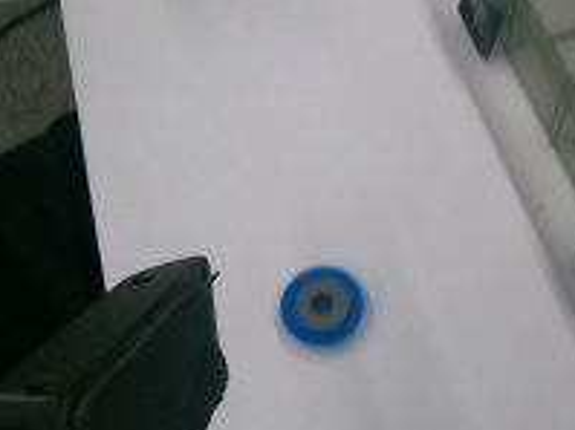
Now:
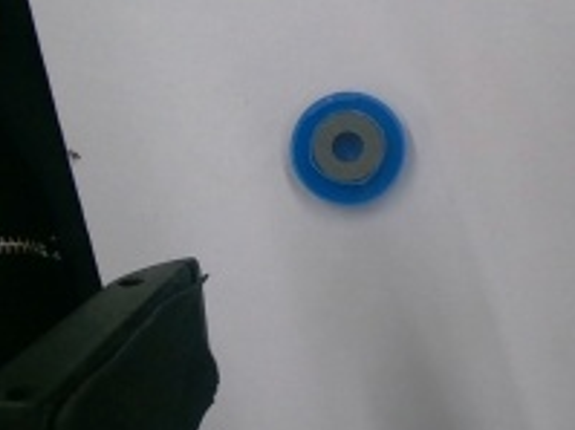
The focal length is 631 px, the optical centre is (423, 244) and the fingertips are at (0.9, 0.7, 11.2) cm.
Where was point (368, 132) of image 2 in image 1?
[337, 293]
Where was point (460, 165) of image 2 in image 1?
[407, 316]
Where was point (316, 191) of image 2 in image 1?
[298, 338]
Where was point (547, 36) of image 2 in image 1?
[466, 221]
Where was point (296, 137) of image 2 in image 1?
[283, 299]
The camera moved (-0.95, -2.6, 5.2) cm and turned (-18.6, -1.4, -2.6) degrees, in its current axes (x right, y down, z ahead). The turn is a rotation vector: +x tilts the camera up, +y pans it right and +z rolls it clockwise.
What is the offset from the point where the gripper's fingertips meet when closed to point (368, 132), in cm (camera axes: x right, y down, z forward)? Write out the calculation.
In image 1: (337, 293)
Lens distortion: small
With the camera's turn undone = (337, 293) rotated by (18.6, 1.4, 2.6) degrees = (353, 81)
Shift in y = 81 - 132 = -51 px
Pixels from centre = 81 - 244 = -163 px
Depth = (focal length · move down - pixels from centre · move ahead) / shift = (631 · (-2.6) - (-163) · 5.2) / (-51) = (-1640.6 - (-847.6)) / (-51) = -793 / (-51) = 15.5 cm
Right of the camera = (x - centre x) · depth / focal length = (368 - 423) · 15.5 / 631 = -1.4 cm
Down from the camera = (y - centre y) · depth / focal length = (132 - 244) · 15.5 / 631 = -2.8 cm
From the fingertips = (right, down, depth) - fingertips = (-1.4, -2.8, 15.5) - (0.9, 0.7, 11.2) = (-2.3, -3.5, 4.3) cm
Between the fingers? no
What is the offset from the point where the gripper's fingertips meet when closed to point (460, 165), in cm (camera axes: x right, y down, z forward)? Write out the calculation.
In image 1: (407, 316)
Lens distortion: small
With the camera's turn undone = (407, 316) rotated by (18.6, 1.4, 2.6) degrees = (424, 108)
Shift in y = 108 - 165 = -57 px
Pixels from centre = 108 - 244 = -136 px
Depth = (focal length · move down - pixels from centre · move ahead) / shift = (631 · (-2.6) - (-136) · 5.2) / (-57) = (-1640.6 - (-707.2)) / (-57) = -933.4 / (-57) = 16.4 cm
Right of the camera = (x - centre x) · depth / focal length = (460 - 423) · 16.4 / 631 = 1.0 cm
Down from the camera = (y - centre y) · depth / focal length = (165 - 244) · 16.4 / 631 = -2.1 cm
From the fingertips = (right, down, depth) - fingertips = (1.0, -2.1, 16.4) - (0.9, 0.7, 11.2) = (0.1, -2.8, 5.2) cm
Between the fingers? no
